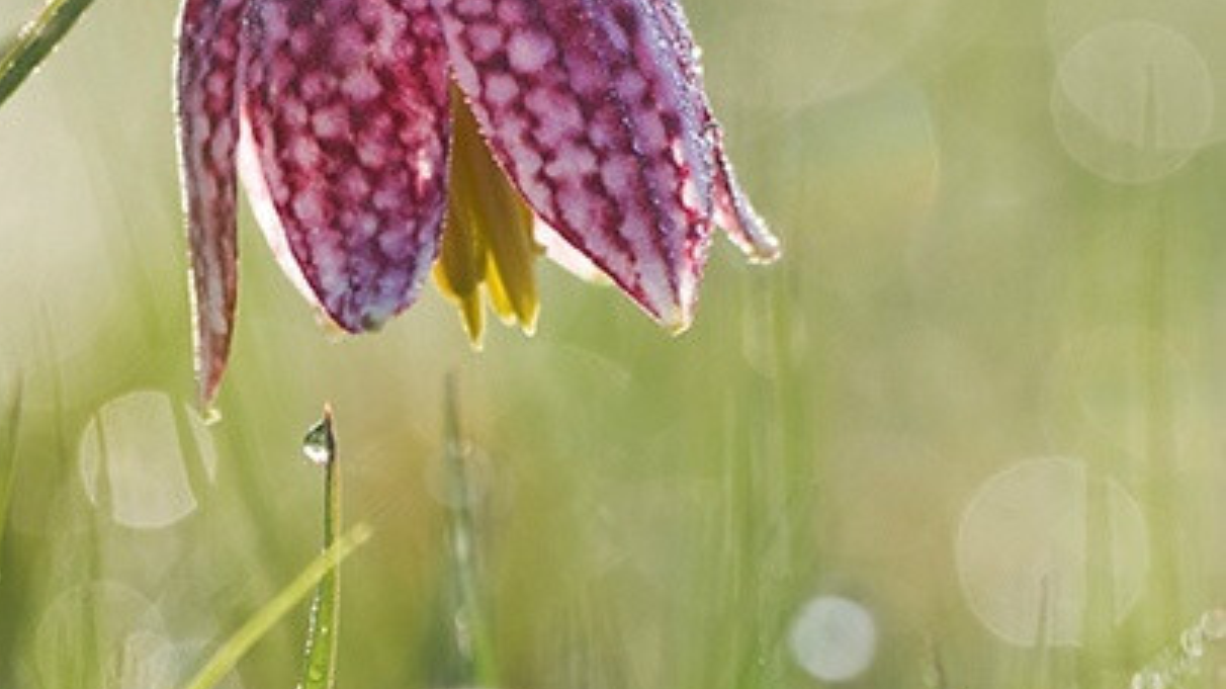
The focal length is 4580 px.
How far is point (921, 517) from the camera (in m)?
0.426
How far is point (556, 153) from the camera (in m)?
0.314
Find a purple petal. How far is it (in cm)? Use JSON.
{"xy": [210, 138], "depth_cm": 32.2}
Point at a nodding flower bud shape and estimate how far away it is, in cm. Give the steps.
Location: (450, 89)
Endpoints: (177, 95), (699, 77)
Span in the image = sqrt((699 - 177)^2 + (95 - 77)^2) = 522 px
Physical span ≈ 3.6 cm
Depth = focal length * physical span / span in the image = 4580 * 3.6 / 522 = 31.6 cm
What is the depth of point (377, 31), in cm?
31.3
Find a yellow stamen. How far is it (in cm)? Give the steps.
Location: (484, 235)
Endpoints: (456, 89), (508, 323)
Span in the image = sqrt((508 - 456)^2 + (323 - 89)^2) = 240 px
Physical span ≈ 1.7 cm
Depth = focal length * physical span / span in the image = 4580 * 1.7 / 240 = 32.4 cm
